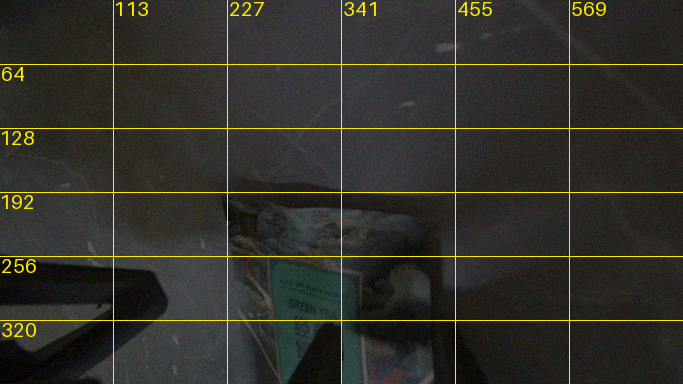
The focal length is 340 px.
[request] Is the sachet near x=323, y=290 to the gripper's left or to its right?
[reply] Left, as far as I can tell.
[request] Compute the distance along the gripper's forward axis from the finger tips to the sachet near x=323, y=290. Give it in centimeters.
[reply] Approximately 2.2 centimetres.
